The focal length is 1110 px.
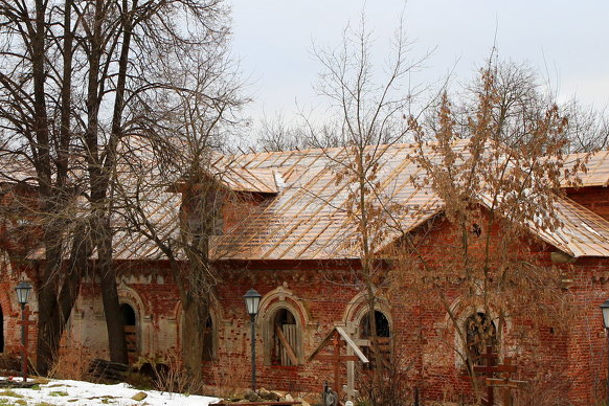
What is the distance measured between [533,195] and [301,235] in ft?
23.3

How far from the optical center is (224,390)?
22.5 metres

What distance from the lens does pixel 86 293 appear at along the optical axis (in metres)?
30.0

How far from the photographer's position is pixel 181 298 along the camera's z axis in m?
26.9

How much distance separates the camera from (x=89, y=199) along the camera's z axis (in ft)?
82.5

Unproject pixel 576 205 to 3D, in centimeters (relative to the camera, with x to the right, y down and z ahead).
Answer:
(611, 5, 2555)

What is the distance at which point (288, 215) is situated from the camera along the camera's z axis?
27481mm

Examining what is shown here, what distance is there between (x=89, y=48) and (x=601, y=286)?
1296 cm

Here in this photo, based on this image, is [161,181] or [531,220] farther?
[161,181]

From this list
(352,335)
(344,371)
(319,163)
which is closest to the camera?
(352,335)

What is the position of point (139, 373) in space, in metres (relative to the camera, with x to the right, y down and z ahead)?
(-4.02, 4.14, 27.05)

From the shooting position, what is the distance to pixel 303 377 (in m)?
25.7

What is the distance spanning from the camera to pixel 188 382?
81.6 feet

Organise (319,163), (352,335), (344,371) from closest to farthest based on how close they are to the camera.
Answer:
(352,335), (344,371), (319,163)

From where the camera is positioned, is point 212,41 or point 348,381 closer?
point 348,381

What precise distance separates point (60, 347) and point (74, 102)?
603 centimetres

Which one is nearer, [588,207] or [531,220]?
[531,220]

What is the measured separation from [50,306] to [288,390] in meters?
6.70

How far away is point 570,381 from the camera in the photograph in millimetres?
22177

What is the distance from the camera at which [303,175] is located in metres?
29.4

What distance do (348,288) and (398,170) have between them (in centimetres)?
366

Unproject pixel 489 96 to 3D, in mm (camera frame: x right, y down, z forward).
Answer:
(3326, -1921, 20320)

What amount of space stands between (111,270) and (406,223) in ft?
25.7
